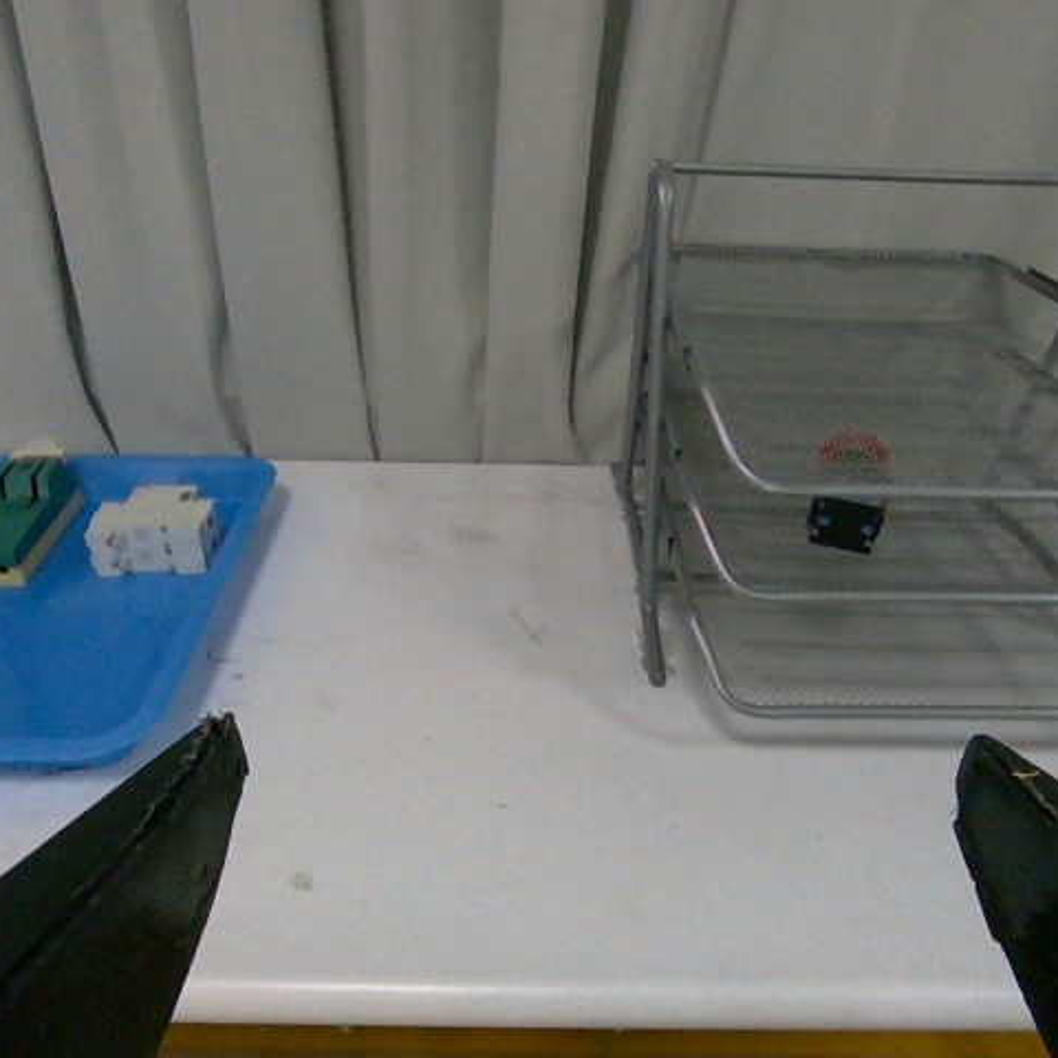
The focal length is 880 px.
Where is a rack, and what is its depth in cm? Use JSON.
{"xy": [1028, 530], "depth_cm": 63.2}
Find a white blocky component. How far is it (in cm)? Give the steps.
Pixel: (166, 530)
Opposite edges: (86, 532), (218, 528)
Span in pixels = sqrt((218 - 86)^2 + (532 - 528)^2) = 132 px
Physical span: about 8.5 cm
Depth = focal length * physical span / span in pixels = 880 * 8.5 / 132 = 56.7 cm
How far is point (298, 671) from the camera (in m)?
0.515
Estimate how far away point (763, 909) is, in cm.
38.2
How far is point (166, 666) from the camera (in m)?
0.475
